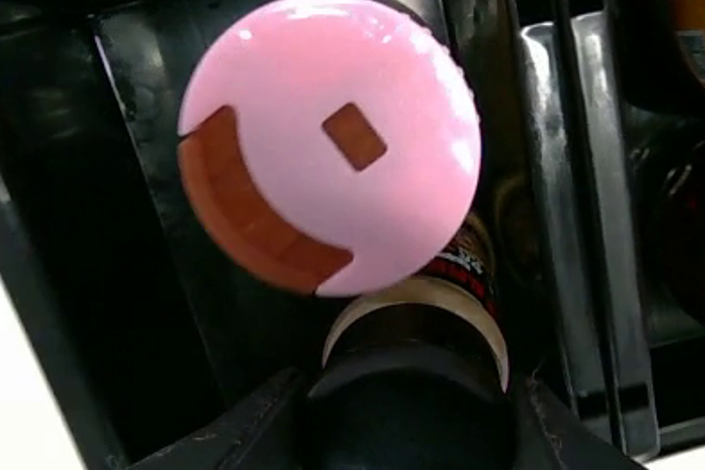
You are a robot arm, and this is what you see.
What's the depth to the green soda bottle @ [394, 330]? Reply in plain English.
I can't tell, because I don't see any green soda bottle.
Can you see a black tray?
Yes.
